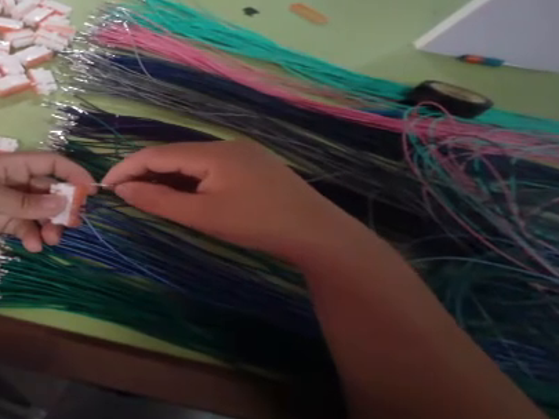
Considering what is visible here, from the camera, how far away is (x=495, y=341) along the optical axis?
39.2 cm

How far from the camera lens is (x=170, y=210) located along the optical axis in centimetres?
23.0

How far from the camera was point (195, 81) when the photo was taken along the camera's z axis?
1.335 ft

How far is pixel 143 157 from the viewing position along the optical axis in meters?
0.232

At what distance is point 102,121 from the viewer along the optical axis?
0.330 metres

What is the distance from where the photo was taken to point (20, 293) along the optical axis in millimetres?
249

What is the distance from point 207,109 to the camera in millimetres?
400

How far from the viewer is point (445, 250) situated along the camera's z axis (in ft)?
1.316

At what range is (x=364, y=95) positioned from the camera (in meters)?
0.510

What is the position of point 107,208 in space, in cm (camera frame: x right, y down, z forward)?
(-10.2, 0.4, 30.5)
